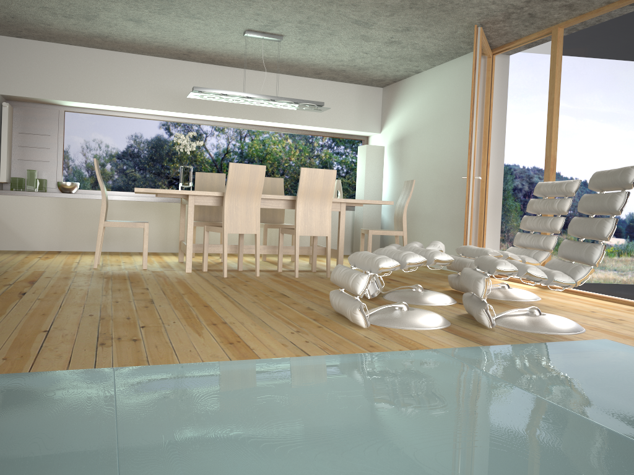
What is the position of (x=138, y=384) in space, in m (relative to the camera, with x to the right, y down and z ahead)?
(-0.63, 0.57, 1.92)

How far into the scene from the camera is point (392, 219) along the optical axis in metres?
7.60

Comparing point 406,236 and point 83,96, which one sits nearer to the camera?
point 406,236

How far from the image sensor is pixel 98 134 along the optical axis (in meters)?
7.04

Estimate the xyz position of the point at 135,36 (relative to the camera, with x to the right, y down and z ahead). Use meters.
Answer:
(-2.00, -2.03, 6.03)

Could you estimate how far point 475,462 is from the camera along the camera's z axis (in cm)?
143

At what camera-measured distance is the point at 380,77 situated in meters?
7.35

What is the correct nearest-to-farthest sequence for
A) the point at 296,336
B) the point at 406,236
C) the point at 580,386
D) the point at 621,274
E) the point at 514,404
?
the point at 514,404, the point at 580,386, the point at 296,336, the point at 621,274, the point at 406,236

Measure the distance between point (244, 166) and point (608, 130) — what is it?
309 centimetres

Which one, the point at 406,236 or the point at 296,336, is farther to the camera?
the point at 406,236

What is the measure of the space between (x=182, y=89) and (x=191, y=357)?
17.5ft

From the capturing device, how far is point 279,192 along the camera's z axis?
22.9ft

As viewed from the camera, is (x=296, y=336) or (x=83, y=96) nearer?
(x=296, y=336)

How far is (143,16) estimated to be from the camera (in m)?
5.37

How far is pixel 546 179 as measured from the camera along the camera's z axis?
5.13m

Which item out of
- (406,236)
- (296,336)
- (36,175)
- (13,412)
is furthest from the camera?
(36,175)

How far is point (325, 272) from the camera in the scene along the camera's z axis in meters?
5.59

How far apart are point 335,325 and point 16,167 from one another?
17.5 feet

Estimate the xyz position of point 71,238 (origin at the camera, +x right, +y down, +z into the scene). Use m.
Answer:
(-2.94, 0.21, 6.58)

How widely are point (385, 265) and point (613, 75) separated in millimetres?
2954

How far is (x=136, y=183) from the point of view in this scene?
285 inches

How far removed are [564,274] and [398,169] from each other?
450cm

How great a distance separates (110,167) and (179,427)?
612 centimetres
